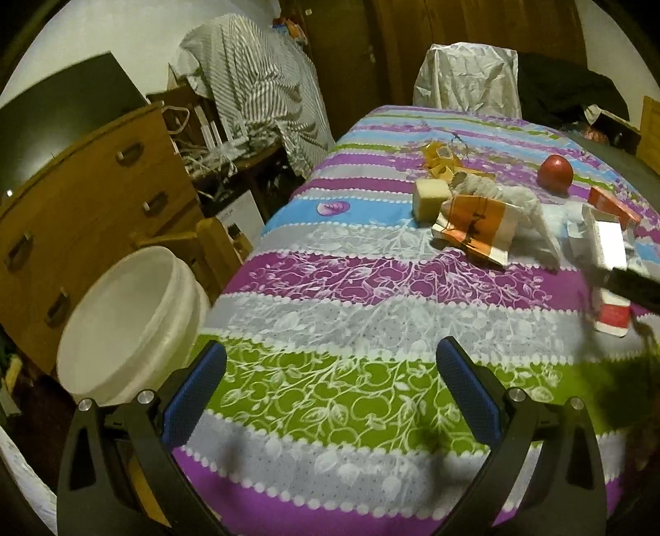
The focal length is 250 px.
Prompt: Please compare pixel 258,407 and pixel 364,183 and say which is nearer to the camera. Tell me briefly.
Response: Pixel 258,407, by the look of it.

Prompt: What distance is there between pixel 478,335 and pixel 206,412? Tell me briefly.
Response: Roughly 20.0 cm.

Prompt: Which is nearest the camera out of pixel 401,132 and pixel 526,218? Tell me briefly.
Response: Pixel 526,218 sits closer.

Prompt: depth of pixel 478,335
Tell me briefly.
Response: It's 15.7 cm away.

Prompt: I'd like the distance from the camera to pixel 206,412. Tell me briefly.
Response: Approximately 14.1 cm.

